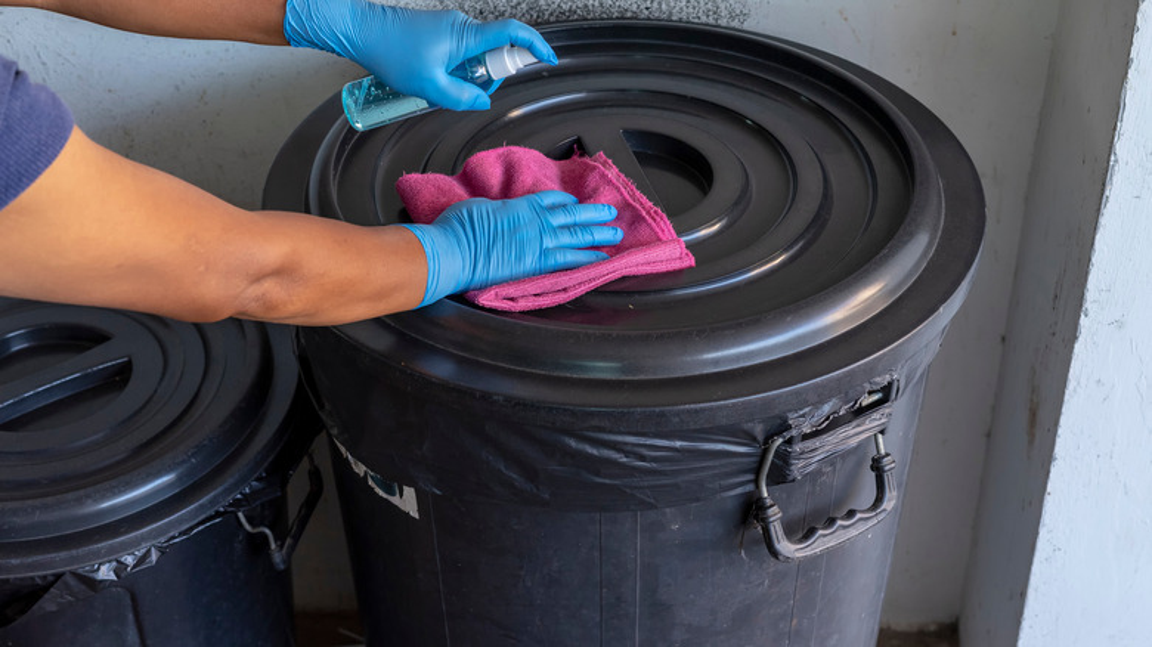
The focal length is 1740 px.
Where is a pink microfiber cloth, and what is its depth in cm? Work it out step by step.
Location: (553, 176)
Edge pixels: (399, 179), (694, 259)
Span in the image = sqrt((694 - 399)^2 + (259 - 179)^2) = 306 px
True span: about 22.3 cm
Depth = focal length * true span / span in the image = 1740 * 22.3 / 306 = 126.8 cm
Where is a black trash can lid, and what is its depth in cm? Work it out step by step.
Location: (727, 180)
Edge pixels: (266, 204), (981, 210)
Span in the image = sqrt((981 - 266)^2 + (210 - 204)^2) = 715 px
True span: about 53.3 cm
Depth = focal length * true span / span in the image = 1740 * 53.3 / 715 = 129.7 cm
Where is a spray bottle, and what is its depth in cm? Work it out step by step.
Location: (402, 107)
Edge pixels: (344, 114), (535, 56)
Span in the image = sqrt((535 - 344)^2 + (114 - 56)^2) = 200 px
True span: about 15.4 cm
Depth = focal length * true span / span in the image = 1740 * 15.4 / 200 = 134.0 cm
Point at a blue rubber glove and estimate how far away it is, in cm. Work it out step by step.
Location: (511, 241)
Edge pixels: (429, 256), (615, 214)
Span in the image = sqrt((615 - 429)^2 + (256 - 214)^2) = 191 px
True span: about 13.3 cm
Depth = focal length * true span / span in the image = 1740 * 13.3 / 191 = 121.2 cm
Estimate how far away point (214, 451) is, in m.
1.311
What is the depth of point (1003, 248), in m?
1.575
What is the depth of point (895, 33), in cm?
147.5
